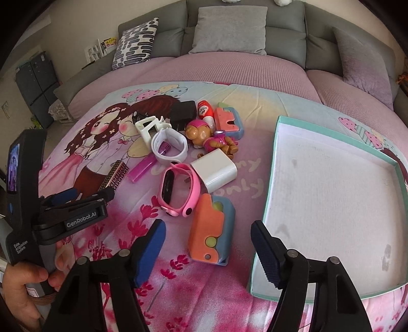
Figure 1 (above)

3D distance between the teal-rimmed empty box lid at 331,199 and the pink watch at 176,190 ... 20.2 cm
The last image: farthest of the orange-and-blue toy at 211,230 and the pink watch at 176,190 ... the pink watch
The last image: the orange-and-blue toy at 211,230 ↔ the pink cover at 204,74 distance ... 48.6 cm
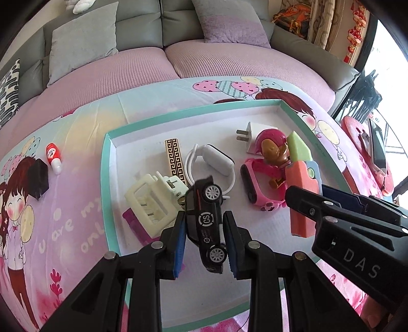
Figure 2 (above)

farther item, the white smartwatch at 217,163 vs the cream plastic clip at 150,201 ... the white smartwatch
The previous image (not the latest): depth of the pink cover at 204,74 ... 42.9 cm
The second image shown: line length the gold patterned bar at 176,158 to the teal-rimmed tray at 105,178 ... 8.3 cm
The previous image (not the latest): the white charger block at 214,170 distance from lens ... 17.7 cm
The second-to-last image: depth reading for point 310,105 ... 27.1 cm
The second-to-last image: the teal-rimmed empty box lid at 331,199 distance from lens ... 15.3 cm
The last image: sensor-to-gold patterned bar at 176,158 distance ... 16.5 cm
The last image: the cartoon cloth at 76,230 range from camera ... 13.8 cm
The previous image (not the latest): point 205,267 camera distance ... 14.0 cm
